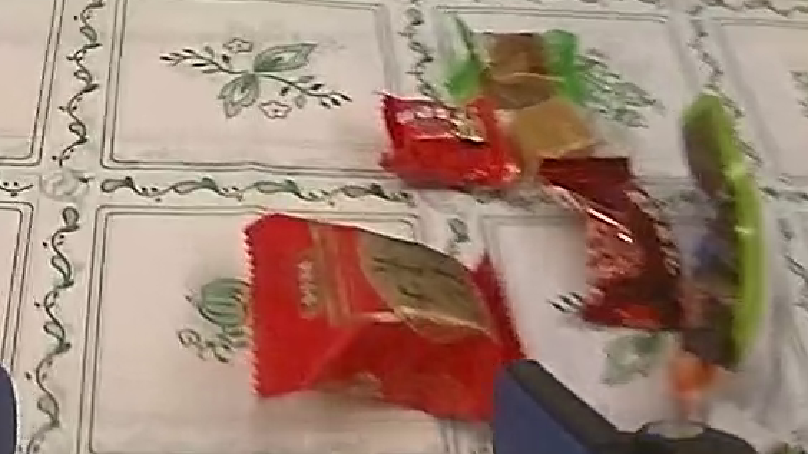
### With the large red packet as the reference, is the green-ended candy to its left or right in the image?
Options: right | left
right

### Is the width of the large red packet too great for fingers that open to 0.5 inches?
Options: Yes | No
Yes

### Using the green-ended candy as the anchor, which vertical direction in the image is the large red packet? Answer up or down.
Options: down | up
down

